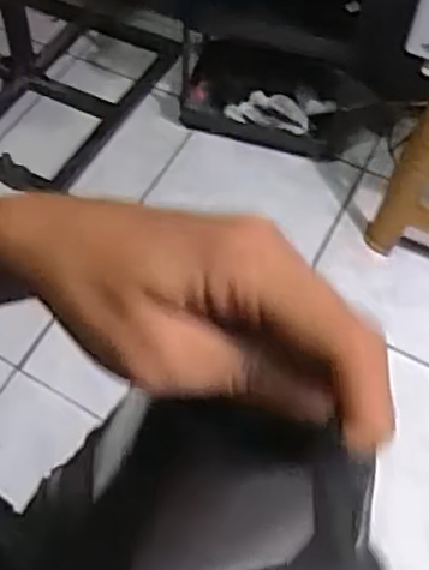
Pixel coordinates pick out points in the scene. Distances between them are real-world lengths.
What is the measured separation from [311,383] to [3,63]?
177.1 cm

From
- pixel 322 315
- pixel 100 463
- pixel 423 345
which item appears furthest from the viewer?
pixel 423 345

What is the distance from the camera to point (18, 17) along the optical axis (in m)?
1.877

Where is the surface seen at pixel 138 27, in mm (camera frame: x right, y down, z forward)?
(-202, -702, 1910)

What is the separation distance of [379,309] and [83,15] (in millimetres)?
1088

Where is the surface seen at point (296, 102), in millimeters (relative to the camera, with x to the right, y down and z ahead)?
(181, -409, 1627)

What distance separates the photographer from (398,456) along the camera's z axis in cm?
132.9

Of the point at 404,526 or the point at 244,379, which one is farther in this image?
the point at 404,526

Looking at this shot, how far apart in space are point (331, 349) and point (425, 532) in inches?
46.73

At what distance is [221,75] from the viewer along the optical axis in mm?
1670

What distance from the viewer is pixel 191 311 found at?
0.227m

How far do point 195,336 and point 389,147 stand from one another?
64.71 inches

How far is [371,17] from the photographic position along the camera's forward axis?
1.472 m

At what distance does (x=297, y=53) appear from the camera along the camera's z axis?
1.553 meters

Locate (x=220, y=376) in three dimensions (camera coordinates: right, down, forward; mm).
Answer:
(1, 26, 227)

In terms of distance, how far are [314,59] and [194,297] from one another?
4.683 ft

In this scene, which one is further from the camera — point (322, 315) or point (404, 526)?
point (404, 526)

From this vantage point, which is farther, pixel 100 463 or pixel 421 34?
pixel 421 34

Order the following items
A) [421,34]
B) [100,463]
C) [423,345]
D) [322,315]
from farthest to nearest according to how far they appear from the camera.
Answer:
[423,345]
[421,34]
[100,463]
[322,315]

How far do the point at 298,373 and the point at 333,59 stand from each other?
1.430 m

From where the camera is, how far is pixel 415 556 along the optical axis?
1.285 metres

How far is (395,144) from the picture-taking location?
176.0 centimetres

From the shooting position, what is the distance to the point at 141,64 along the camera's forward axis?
1.892m
